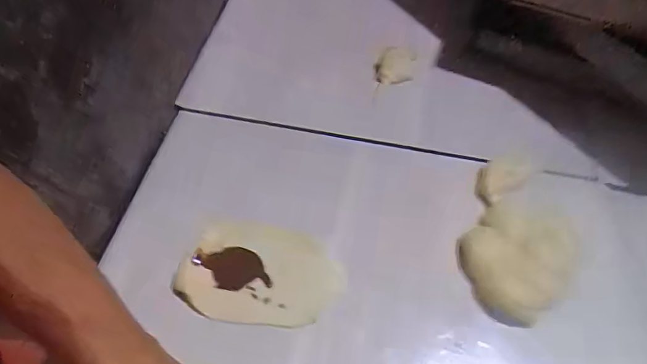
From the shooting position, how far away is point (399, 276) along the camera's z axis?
0.443 meters

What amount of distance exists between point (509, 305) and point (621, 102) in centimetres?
36.5

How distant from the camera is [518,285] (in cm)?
43.4

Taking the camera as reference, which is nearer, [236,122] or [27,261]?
[27,261]

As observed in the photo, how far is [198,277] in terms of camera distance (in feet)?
1.378

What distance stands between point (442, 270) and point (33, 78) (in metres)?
0.465

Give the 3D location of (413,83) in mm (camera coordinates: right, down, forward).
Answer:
(129, -141, 667)

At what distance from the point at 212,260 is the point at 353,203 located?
0.235 m

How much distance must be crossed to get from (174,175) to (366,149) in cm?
26.3

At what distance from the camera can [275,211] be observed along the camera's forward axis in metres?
0.638

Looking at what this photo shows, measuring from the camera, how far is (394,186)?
0.580 meters

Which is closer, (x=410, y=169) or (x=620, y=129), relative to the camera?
(x=410, y=169)

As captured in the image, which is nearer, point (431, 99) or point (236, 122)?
point (236, 122)

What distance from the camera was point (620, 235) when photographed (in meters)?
0.640

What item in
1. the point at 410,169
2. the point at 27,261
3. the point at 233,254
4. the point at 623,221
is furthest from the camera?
the point at 623,221

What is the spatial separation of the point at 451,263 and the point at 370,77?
0.332m

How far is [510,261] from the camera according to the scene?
0.443 metres

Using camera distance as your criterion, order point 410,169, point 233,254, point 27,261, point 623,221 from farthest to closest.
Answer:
1. point 623,221
2. point 410,169
3. point 233,254
4. point 27,261

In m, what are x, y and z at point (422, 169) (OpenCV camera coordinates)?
(0.118, -0.014, 0.557)

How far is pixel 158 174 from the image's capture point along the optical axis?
24.78 inches

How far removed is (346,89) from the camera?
0.711m

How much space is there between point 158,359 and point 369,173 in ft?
1.141

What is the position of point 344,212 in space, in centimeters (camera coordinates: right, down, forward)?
(2.8, 4.1, 62.3)
